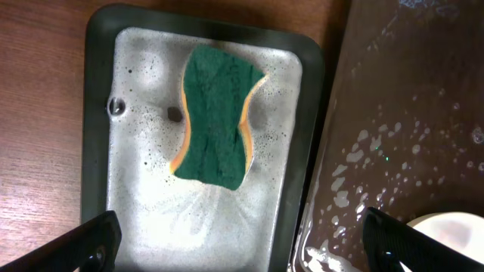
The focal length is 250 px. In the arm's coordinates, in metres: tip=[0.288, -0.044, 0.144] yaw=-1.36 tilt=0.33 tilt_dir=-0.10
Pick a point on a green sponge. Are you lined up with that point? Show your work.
Green sponge: at (212, 161)
Going straight down, the gripper lands at: (227, 155)
Error right in the picture ≈ -0.013 m
Error up in the picture ≈ -0.004 m
Picture right, in the arm's axes = (cos(yaw), sin(yaw)) = (cos(-1.36), sin(-1.36)) = (0.209, -0.978)
Picture up, in the arm's axes = (-sin(yaw), cos(yaw)) = (0.978, 0.209)
Move = error right * picture right + error up * picture up = -0.013 * (0.209, -0.978) + (-0.004) * (0.978, 0.209) = (-0.007, 0.012) m
New position = tip + move = (0.288, -0.044) + (-0.007, 0.012) = (0.281, -0.032) m
Length of the move = sqrt((-0.007)^2 + 0.012^2) = 0.014 m
Lined up (within 0.02 m)? 0.014 < 0.02, so yes
